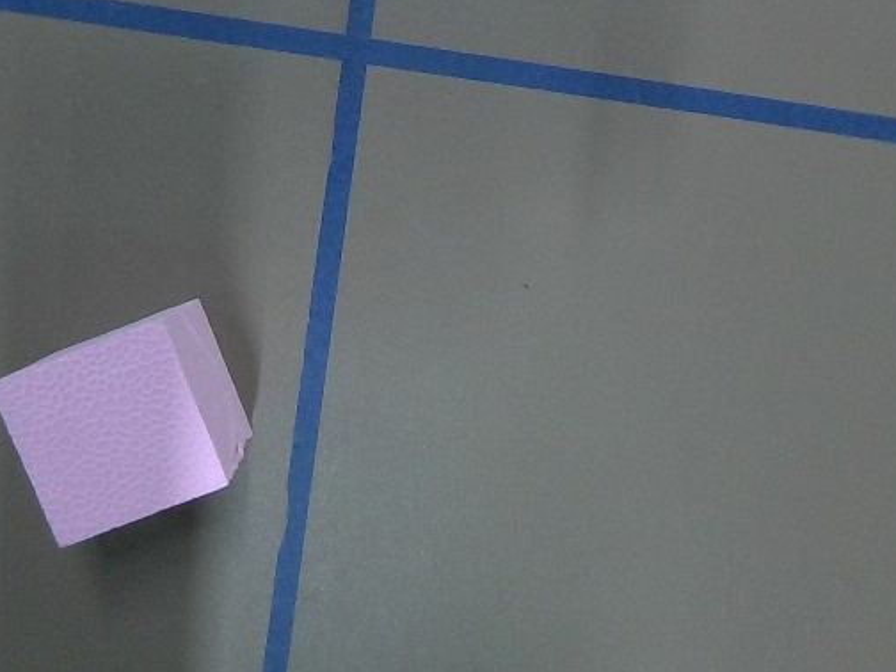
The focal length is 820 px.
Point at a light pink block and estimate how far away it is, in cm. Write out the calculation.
Location: (127, 424)
Edge pixels: (93, 340), (160, 508)
Size in the image = √((160 − 93)² + (508 − 340)²) = 181 px
Physical size ≈ 6.1 cm
Distance = focal length × physical size / size in the image = 820 × 6.1 / 181 = 27.6 cm
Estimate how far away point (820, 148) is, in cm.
34.1
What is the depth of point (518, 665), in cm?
35.7
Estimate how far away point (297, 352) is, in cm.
33.8
